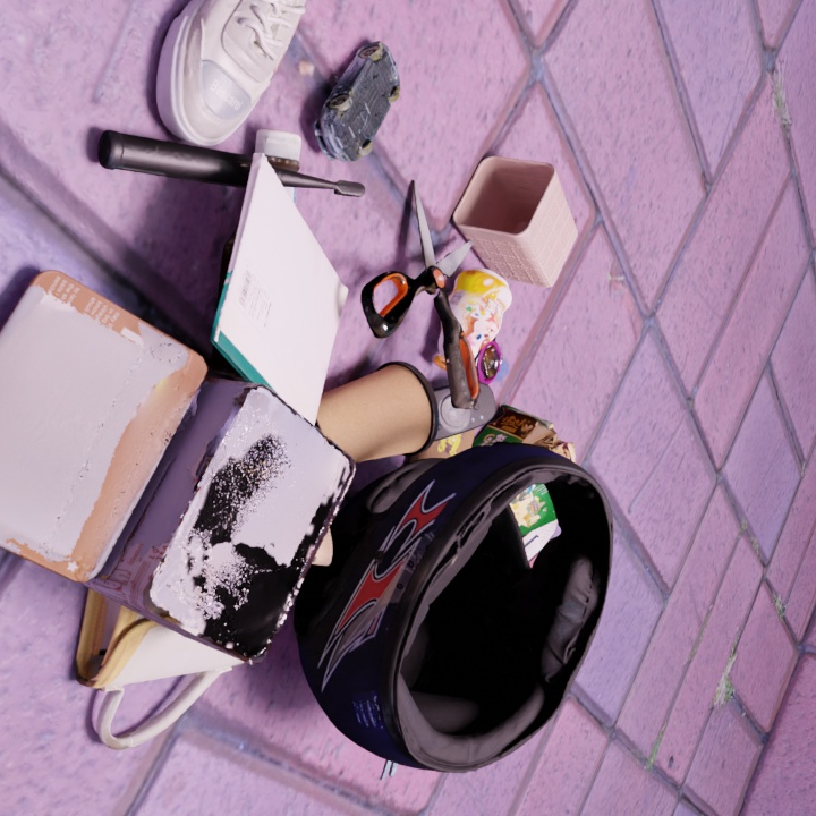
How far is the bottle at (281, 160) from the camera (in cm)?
83.6
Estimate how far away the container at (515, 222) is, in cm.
109.2
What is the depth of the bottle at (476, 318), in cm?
107.3
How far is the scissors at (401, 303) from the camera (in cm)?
97.4
